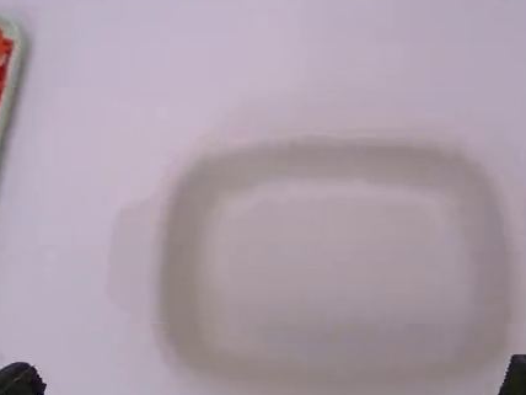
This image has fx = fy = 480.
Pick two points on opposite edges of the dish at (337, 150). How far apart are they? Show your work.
Physical size ~ 17.9 cm
Edge pixels: (160, 266), (510, 266)
Size in the image = 510 - 160 = 350 px
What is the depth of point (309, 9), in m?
0.35
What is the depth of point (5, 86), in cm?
33.6
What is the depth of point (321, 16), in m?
0.34
